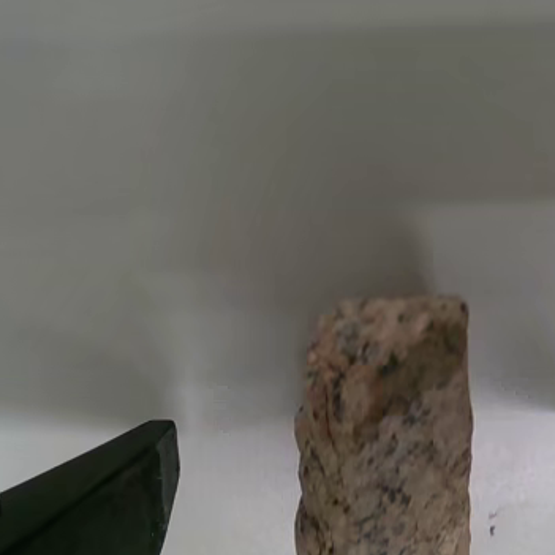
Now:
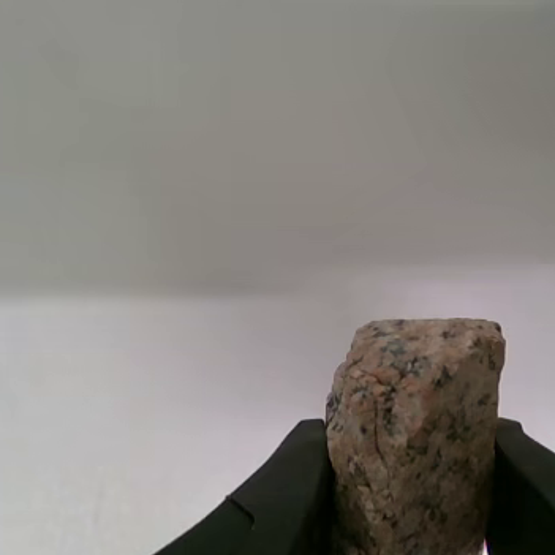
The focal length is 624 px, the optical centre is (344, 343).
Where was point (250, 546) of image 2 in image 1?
on the gripper
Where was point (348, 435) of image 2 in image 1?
moved
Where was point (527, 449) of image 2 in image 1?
on the gripper
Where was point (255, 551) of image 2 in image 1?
on the gripper
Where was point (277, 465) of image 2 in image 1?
on the gripper
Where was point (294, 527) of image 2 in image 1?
on the gripper
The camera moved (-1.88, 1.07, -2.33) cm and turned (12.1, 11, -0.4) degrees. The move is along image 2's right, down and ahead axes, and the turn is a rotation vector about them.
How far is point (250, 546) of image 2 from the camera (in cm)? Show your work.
In image 1: it moves with the camera, so can't triangulate
Estimated depth ≈ 6.3 cm
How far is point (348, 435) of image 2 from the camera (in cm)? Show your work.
In image 1: it moved, so can't triangulate
Estimated depth ≈ 8.6 cm
